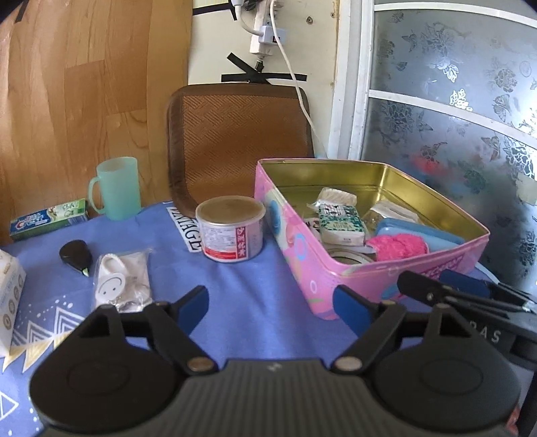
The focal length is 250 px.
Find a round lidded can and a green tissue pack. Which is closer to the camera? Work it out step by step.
Round lidded can: pixel (232, 232), depth ≈ 27.4 cm
Green tissue pack: pixel (341, 220), depth ≈ 31.5 cm
Depths: 27.4 < 31.5
Answer: round lidded can
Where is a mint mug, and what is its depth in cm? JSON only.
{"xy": [116, 188], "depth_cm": 36.0}
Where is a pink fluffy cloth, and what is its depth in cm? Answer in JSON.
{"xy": [398, 247], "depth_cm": 26.1}
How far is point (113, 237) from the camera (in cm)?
33.0
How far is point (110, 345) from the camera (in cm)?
5.8
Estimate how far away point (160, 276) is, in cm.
26.2
